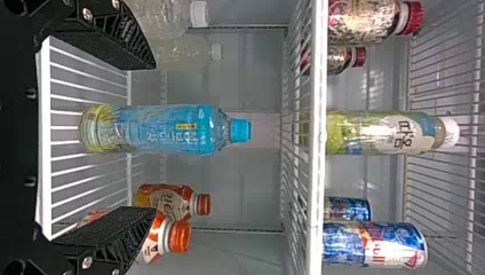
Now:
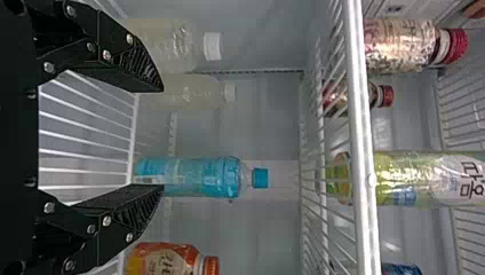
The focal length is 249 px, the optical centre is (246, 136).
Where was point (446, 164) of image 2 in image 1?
[387, 123]
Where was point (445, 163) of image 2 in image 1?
[386, 122]
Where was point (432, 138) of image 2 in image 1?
[401, 93]
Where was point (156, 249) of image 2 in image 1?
[157, 189]
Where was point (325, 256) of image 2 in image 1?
[295, 193]
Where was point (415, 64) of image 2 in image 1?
[376, 36]
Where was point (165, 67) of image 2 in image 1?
[156, 34]
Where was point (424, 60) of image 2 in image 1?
[383, 33]
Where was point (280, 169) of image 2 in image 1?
[264, 121]
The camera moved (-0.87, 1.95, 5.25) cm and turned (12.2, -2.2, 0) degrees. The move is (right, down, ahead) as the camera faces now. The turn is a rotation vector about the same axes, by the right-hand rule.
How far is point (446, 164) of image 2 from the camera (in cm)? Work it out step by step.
Same point in image 1: (387, 123)
Lens distortion: small
With the camera's turn undone = (387, 123) rotated by (-12.2, 2.2, 0) degrees = (402, 177)
Shift in x = 402 − 446 = -44 px
Pixels from centre = 402 − 246 = 156 px
Depth = (focal length × move right − pixels from centre × move ahead) / shift = (249 × (-0.87) − 156 × 5.25) / (-44) = (-216.63 − 819) / (-44) = -1035.63 / (-44) = 23.5 cm
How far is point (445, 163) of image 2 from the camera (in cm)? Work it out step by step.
Same point in image 1: (386, 122)
Lens distortion: small
With the camera's turn undone = (386, 122) rotated by (-12.2, 2.2, 0) degrees = (401, 176)
Shift in x = 401 − 445 = -44 px
Pixels from centre = 401 − 246 = 155 px
Depth = (focal length × move right − pixels from centre × move ahead) / shift = (249 × (-0.87) − 155 × 5.25) / (-44) = (-216.63 − 813.75) / (-44) = -1030.38 / (-44) = 23.4 cm
